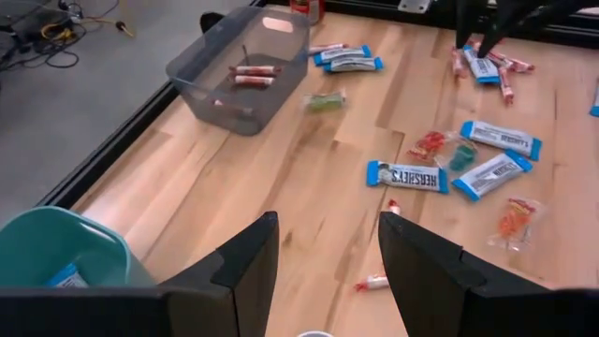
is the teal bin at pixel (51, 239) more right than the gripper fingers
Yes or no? No
